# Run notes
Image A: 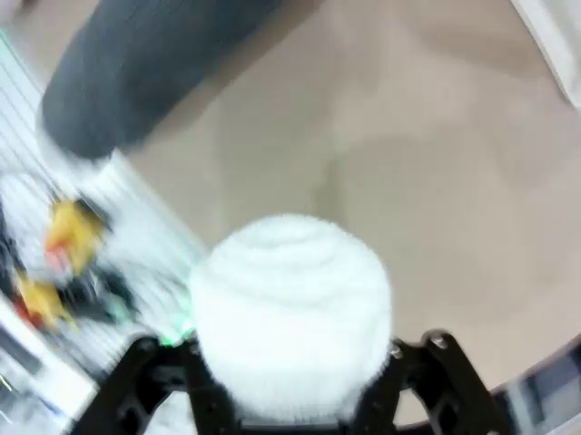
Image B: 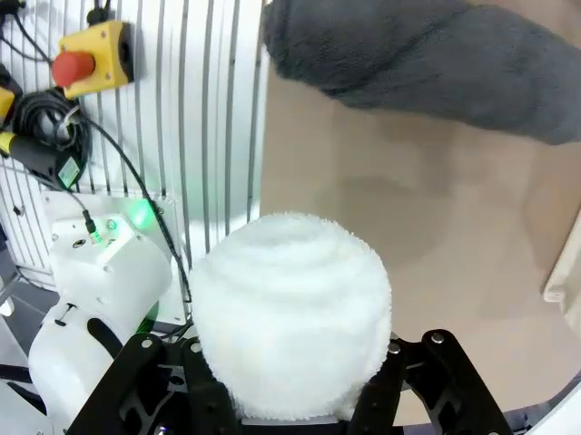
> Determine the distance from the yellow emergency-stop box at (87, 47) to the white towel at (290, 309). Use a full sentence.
The vector from the yellow emergency-stop box at (87, 47) to the white towel at (290, 309) has a length of 0.362 m.
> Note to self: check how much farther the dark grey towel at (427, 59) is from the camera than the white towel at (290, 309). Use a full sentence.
Along the viewing axis, the dark grey towel at (427, 59) lies beyond the white towel at (290, 309) by 0.051 m.
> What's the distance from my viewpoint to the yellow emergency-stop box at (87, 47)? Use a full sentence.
The camera is separated from the yellow emergency-stop box at (87, 47) by 0.272 m.
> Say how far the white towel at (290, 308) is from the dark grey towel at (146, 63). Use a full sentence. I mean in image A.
The real-world distance between the white towel at (290, 308) and the dark grey towel at (146, 63) is approximately 0.130 m.
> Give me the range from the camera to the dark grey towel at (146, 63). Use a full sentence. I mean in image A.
The depth at the dark grey towel at (146, 63) is 0.133 m.
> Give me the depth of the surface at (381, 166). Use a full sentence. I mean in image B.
The surface at (381, 166) lies at roughly 0.238 m from the camera.
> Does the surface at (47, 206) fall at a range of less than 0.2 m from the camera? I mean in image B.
No.
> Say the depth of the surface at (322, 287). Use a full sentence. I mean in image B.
Relative to the camera, the surface at (322, 287) sits at a depth of 0.089 m.
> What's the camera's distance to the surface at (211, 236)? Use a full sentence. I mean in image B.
The photo places the surface at (211, 236) at a depth of 0.450 m.
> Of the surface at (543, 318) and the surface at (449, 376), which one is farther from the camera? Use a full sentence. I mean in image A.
Comparing how far the surface at (449, 376) and the surface at (543, 318) are from the camera, the farther is the surface at (543, 318).
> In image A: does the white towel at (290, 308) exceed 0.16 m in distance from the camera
No.
